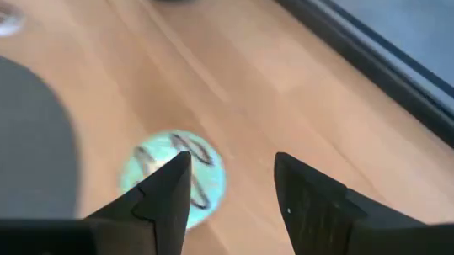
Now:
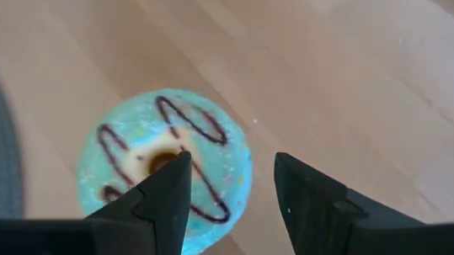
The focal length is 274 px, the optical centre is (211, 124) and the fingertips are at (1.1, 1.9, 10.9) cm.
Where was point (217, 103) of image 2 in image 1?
[209, 142]
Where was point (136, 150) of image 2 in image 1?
[159, 163]
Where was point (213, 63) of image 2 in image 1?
[209, 117]
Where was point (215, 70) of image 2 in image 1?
[209, 121]
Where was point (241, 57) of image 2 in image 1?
[227, 115]
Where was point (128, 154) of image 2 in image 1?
[153, 167]
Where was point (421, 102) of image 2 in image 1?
[338, 155]
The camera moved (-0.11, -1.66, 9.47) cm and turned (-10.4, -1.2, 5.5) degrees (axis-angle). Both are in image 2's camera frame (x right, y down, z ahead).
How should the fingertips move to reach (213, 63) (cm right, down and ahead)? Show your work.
Same point in image 1: (209, 117)
Lens distortion: small
Without the rotation = (209, 117) rotated by (10.4, 1.2, -5.5) degrees = (212, 66)
Disparity in y = 66 - 63 = 3 px, too small to triangulate
Depth by eye ≈ 17.5 cm
Right of the camera = (x - centre x) · depth / focal length = (213 - 211) · 17.5 / 274 = 0.1 cm
Down from the camera = (y - centre y) · depth / focal length = (63 - 124) · 17.5 / 274 = -3.9 cm
From the fingertips = (right, down, depth) - fingertips = (0.1, -3.9, 17.5) - (1.1, 1.9, 10.9) = (-1.0, -5.8, 6.6) cm
Is that point where the fingertips would close? no
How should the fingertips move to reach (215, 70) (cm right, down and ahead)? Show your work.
Same point in image 1: (209, 121)
Lens distortion: small
Without the rotation = (209, 121) rotated by (10.4, 1.2, -5.5) degrees = (212, 71)
Disparity in x = 212 - 215 = -3 px, too small to triangulate
Depth by eye ≈ 17.3 cm
Right of the camera = (x - centre x) · depth / focal length = (215 - 211) · 17.3 / 274 = 0.3 cm
Down from the camera = (y - centre y) · depth / focal length = (70 - 124) · 17.3 / 274 = -3.4 cm
From the fingertips = (right, down, depth) - fingertips = (0.3, -3.4, 17.3) - (1.1, 1.9, 10.9) = (-0.8, -5.3, 6.4) cm
Is that point where the fingertips would close? no
